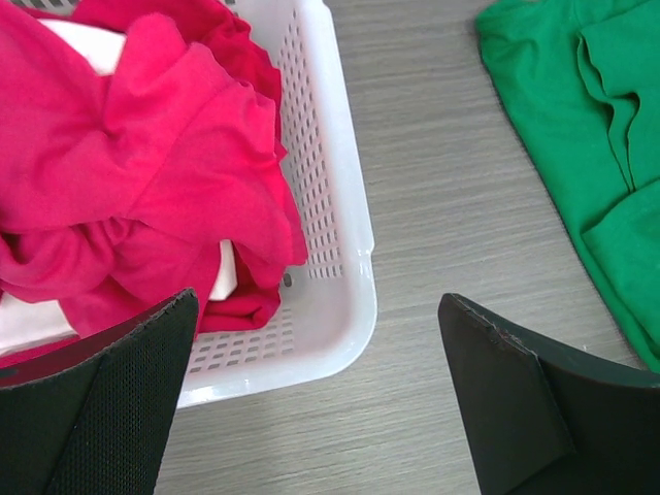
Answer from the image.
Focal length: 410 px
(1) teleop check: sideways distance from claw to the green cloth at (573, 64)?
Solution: 21 cm right.
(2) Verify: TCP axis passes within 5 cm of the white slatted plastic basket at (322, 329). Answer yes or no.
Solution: No.
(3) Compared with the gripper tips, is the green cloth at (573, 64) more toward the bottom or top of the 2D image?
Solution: Top.
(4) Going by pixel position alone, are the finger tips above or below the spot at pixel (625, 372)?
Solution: Above.
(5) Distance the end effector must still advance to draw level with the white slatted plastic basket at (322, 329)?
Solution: 3 cm.
